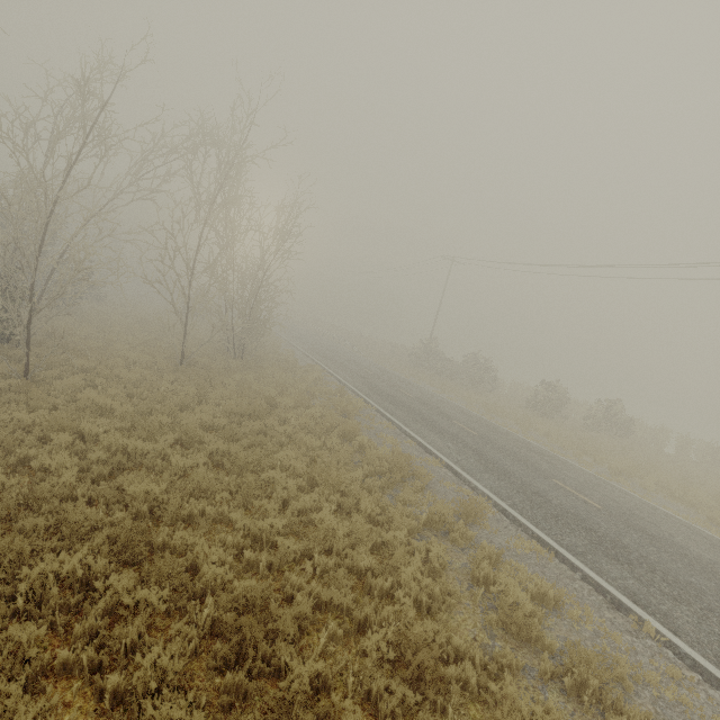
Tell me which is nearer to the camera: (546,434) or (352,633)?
(352,633)

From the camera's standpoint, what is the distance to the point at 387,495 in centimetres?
968

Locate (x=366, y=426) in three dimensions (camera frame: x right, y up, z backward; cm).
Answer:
(26, -277, -1489)

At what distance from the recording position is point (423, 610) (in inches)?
238

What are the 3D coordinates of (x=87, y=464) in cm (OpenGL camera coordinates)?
(-599, -228, -790)

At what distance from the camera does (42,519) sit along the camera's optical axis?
5.71 m

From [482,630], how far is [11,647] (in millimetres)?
6275

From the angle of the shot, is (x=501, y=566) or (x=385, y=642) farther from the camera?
(x=501, y=566)

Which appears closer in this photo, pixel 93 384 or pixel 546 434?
pixel 93 384

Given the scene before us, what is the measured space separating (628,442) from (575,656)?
72.4ft

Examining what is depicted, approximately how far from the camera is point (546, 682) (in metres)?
5.16

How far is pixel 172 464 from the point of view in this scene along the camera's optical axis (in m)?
8.23

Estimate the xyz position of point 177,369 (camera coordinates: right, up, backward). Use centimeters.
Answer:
(-821, -43, -1617)

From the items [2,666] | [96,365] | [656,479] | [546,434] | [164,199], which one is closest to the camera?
[2,666]

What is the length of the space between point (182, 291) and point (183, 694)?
15.8 metres

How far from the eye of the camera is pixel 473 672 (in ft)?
16.3

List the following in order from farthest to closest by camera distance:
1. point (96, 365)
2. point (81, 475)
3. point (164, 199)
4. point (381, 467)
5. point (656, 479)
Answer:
1. point (164, 199)
2. point (656, 479)
3. point (96, 365)
4. point (381, 467)
5. point (81, 475)

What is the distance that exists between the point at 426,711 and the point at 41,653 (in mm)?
4576

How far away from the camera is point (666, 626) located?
6.72 meters

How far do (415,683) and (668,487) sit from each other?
16718 mm

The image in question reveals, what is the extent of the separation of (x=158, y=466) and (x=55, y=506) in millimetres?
2248

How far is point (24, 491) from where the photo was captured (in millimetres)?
6566
